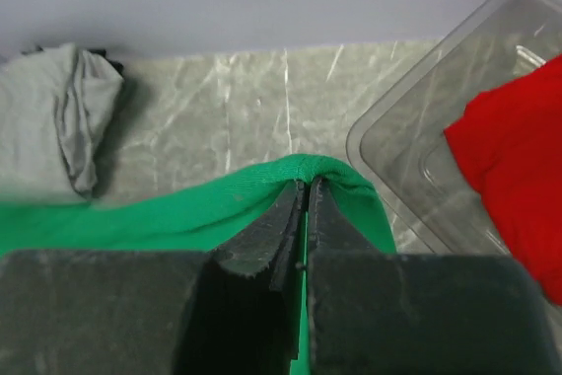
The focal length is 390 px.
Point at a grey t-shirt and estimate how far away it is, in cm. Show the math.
Position in the image: (59, 118)
Edge pixels: (62, 45), (62, 200)
Size in the image = 200 - 45 = 155 px
Real size: about 23.9 cm
Depth = focal length * real size / size in the image = 390 * 23.9 / 155 = 60.1 cm
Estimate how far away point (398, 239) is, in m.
0.48
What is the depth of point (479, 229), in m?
0.46
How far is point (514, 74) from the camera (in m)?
0.51
